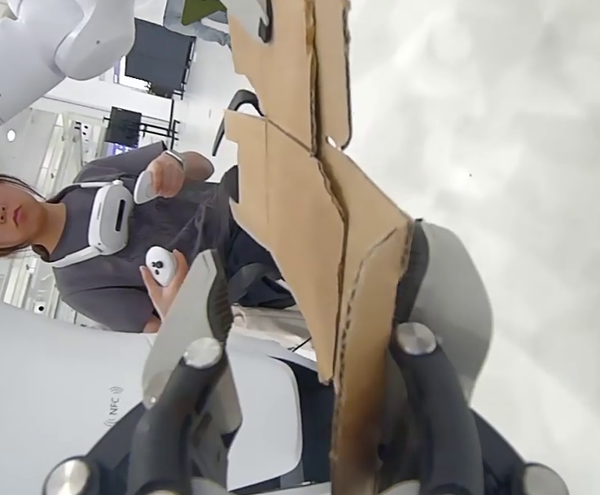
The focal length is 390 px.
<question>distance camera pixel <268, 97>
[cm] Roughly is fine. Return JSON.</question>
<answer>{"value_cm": 18}</answer>
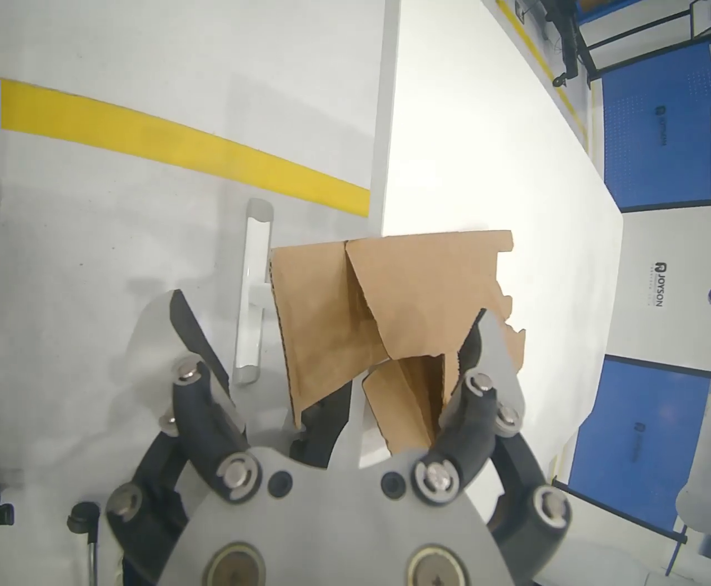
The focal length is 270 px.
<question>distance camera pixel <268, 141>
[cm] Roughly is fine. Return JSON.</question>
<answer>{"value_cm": 72}</answer>
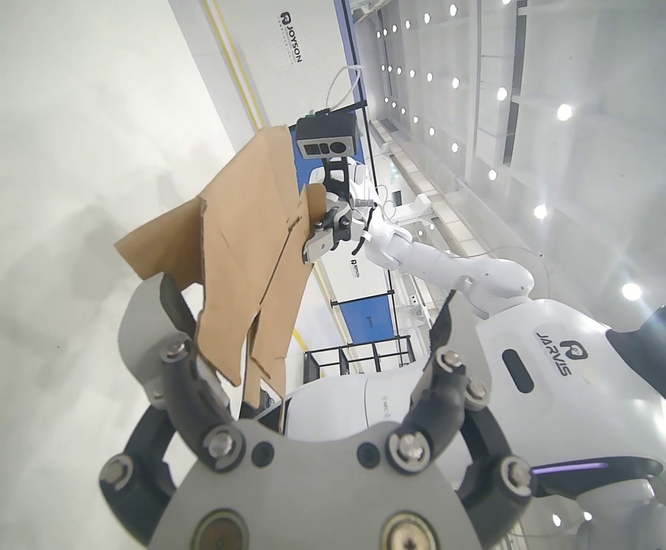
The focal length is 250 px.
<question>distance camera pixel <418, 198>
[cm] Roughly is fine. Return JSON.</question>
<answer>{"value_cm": 595}</answer>
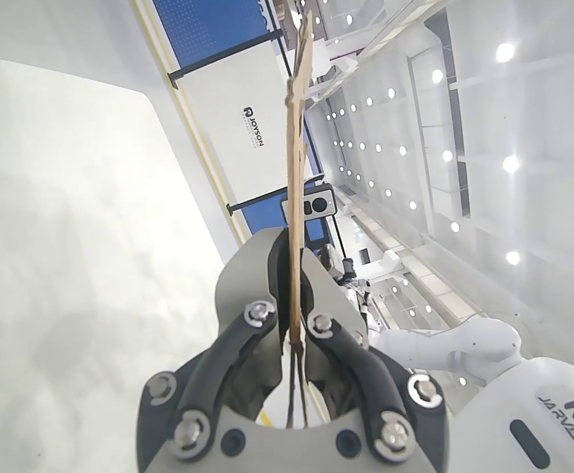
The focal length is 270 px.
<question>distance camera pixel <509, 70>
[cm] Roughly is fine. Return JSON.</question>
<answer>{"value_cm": 331}</answer>
